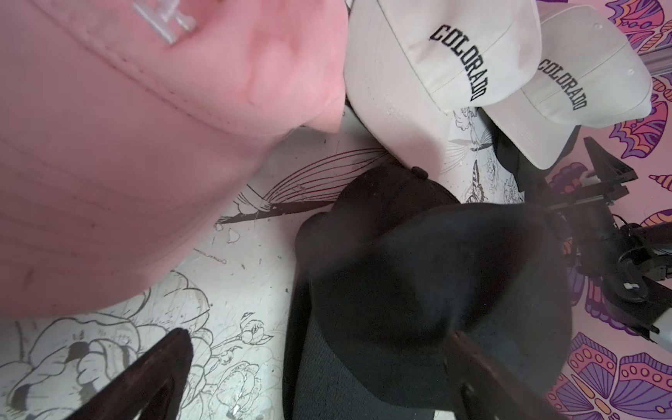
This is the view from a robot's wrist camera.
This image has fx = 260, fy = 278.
The camera sees the spot at 363,101 at a depth of 206 millimetres.
Between the spot at 149,255 and the spot at 622,48, the one lying at greater depth is the spot at 622,48.
The spot at 483,139 is farther from the camera than the spot at 487,309 by 269 millimetres.
The estimated depth of the spot at 40,137 from the camera is 65 millimetres.
The real-world distance between the spot at 249,85 and the spot at 149,255 is approximately 72 millimetres.
The image puts the spot at 249,85 at a depth of 99 millimetres.
